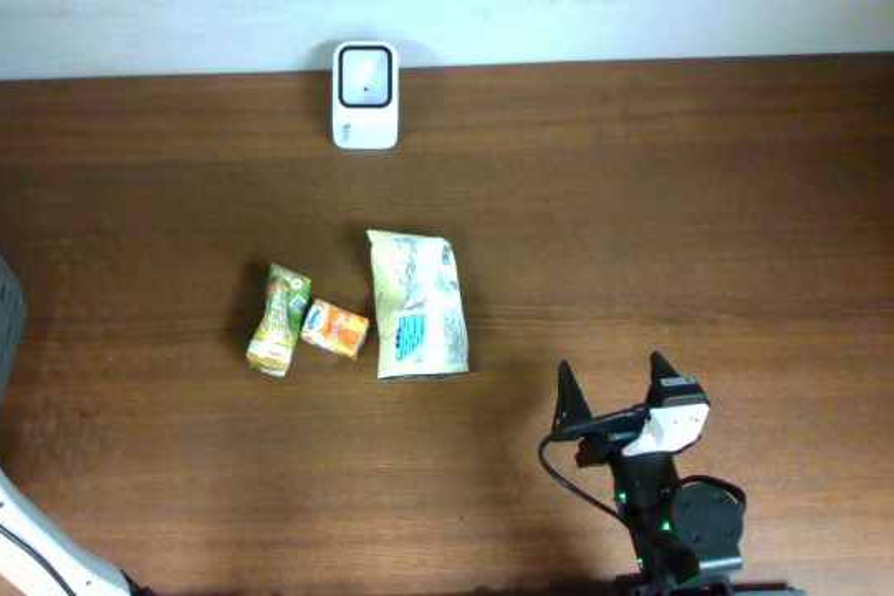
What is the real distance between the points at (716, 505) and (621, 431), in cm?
11.3
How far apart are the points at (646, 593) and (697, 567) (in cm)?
7.7
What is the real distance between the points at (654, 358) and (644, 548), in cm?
19.6
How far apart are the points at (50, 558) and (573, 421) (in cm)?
47.2
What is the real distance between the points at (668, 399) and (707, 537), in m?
0.20
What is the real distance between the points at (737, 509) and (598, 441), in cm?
12.9
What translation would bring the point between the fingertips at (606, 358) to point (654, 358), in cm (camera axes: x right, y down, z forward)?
4.8, 0.0, -0.2
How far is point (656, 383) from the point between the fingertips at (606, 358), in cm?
5.7
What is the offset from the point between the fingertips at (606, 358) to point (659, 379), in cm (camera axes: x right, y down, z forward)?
5.4, 2.2, 0.0
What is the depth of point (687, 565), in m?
0.60
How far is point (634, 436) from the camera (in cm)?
69.8
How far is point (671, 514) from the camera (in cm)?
59.9
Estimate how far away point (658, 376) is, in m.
0.77
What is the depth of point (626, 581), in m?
0.70
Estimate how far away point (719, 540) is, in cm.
58.9
